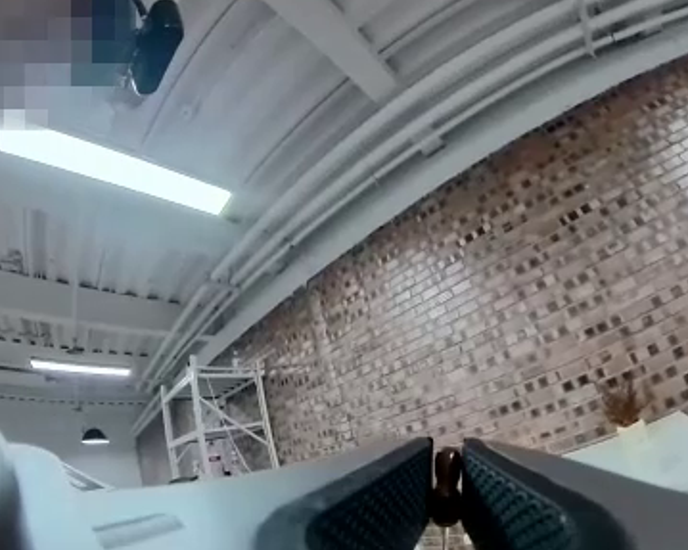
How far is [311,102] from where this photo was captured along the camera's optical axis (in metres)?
1.789

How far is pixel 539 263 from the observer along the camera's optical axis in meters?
1.154

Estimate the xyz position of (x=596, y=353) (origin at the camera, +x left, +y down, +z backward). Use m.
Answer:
(-1.030, 0.327, -0.867)

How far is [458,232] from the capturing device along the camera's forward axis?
1.528m

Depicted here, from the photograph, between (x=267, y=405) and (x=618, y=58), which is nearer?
(x=618, y=58)

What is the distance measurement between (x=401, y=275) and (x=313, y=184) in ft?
2.775

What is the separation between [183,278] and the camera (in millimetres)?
3196

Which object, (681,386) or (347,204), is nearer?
(681,386)

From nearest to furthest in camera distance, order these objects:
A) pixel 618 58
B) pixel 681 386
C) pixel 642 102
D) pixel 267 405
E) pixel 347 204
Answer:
pixel 681 386 → pixel 642 102 → pixel 618 58 → pixel 347 204 → pixel 267 405

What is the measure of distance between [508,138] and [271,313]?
2.369 m

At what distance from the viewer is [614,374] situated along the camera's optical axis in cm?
79.2

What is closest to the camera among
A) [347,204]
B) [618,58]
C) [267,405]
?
[618,58]

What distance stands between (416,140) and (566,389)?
155.5 centimetres

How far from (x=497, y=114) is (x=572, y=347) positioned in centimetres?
147.4

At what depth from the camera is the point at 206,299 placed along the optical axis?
9.741ft

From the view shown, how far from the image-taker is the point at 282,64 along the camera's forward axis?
5.099 ft

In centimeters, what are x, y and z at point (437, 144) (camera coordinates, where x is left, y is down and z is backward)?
(-56.4, -86.8, -176.4)

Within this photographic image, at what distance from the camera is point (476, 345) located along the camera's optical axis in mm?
1298

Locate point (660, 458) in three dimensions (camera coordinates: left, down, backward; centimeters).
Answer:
(-85.4, 54.1, -39.7)

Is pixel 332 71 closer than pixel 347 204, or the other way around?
pixel 332 71

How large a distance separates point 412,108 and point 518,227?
88.5cm

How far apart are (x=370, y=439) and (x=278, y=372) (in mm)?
1110

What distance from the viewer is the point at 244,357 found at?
3.007m
